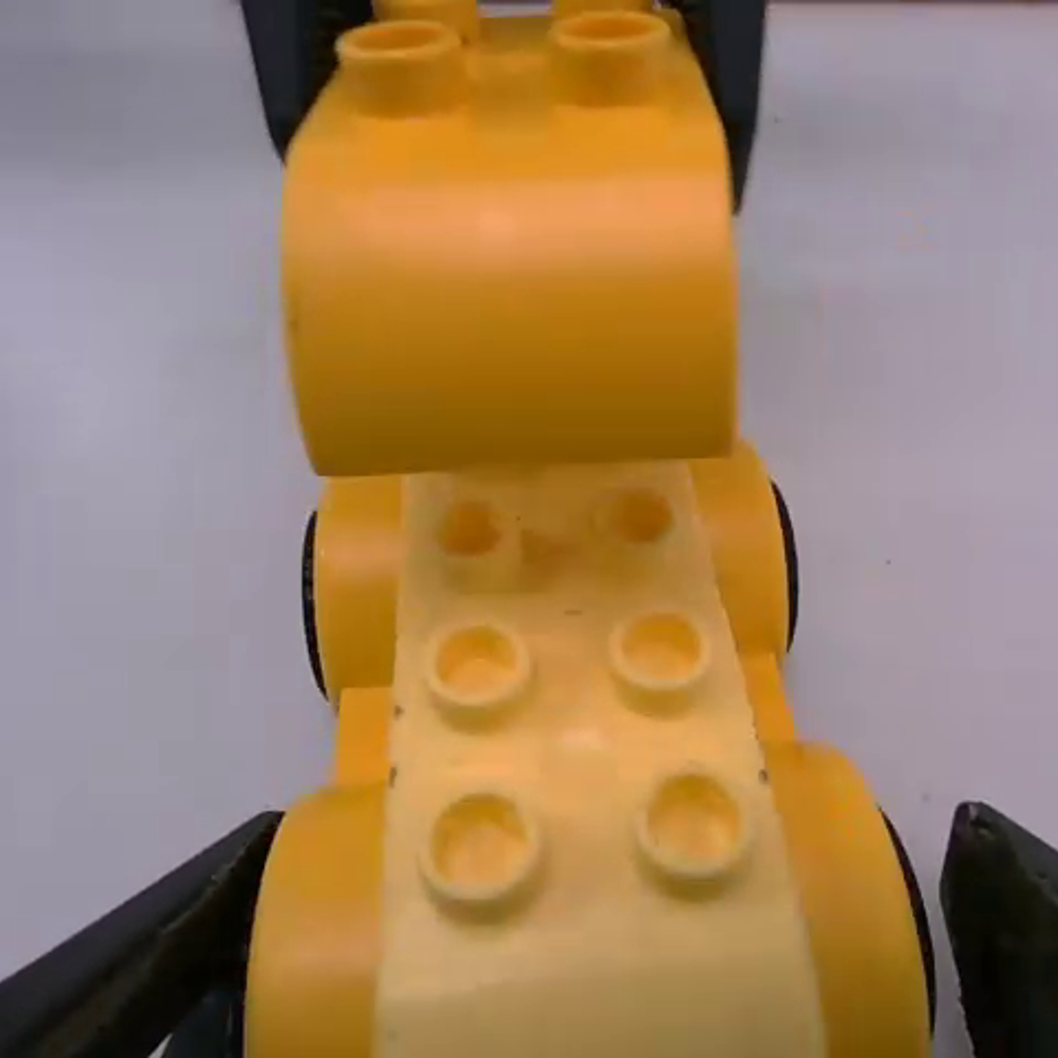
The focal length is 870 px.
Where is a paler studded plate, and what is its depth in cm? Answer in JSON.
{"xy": [585, 951], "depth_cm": 5.7}
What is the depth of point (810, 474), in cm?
15.6
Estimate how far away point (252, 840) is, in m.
0.084
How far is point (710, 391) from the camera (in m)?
0.063
